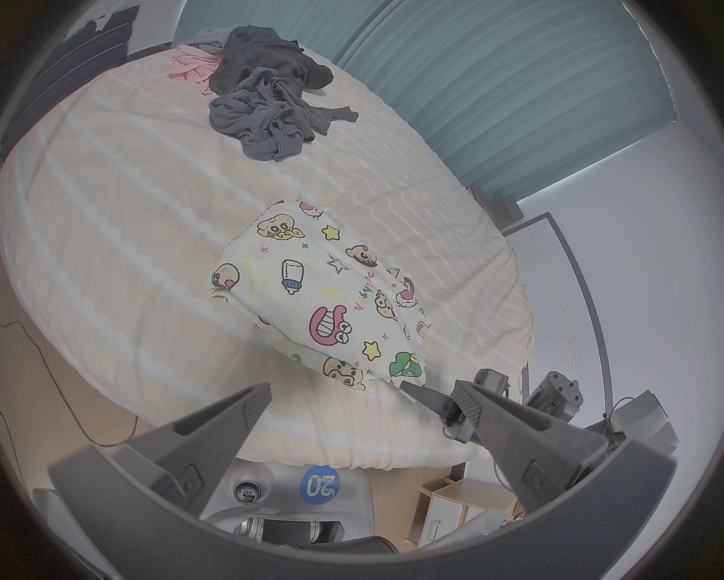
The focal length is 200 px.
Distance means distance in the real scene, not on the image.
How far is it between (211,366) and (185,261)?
11.6 cm

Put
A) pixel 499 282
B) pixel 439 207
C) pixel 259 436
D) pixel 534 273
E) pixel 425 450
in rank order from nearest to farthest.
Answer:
1. pixel 259 436
2. pixel 425 450
3. pixel 439 207
4. pixel 499 282
5. pixel 534 273

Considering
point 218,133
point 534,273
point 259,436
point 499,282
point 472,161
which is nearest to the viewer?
point 259,436

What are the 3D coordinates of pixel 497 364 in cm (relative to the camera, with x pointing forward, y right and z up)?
(56.2, 46.7, -25.8)

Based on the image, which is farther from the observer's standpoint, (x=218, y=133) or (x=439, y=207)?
(x=439, y=207)

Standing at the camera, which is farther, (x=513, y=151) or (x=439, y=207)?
(x=513, y=151)

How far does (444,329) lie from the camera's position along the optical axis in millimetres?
421

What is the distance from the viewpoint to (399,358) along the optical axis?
0.230 m

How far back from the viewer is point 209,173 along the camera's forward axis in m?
0.207

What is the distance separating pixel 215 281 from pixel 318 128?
43.6cm

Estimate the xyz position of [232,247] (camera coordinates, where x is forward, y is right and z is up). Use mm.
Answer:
(174, -131, 43)

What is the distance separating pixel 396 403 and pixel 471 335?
0.338 meters

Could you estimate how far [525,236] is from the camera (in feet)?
3.808

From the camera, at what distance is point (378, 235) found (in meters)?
0.380

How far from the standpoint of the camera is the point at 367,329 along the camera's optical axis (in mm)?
219

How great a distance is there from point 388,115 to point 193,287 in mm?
1094

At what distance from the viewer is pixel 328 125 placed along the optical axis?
402 millimetres

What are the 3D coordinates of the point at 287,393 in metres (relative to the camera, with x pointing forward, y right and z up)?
(0.196, -0.083, -0.116)

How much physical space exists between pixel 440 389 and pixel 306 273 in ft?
1.132

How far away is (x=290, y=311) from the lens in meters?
0.187

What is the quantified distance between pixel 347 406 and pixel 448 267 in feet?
1.488

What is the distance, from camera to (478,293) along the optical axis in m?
0.610

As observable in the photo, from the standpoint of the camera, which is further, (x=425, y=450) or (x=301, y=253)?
(x=425, y=450)
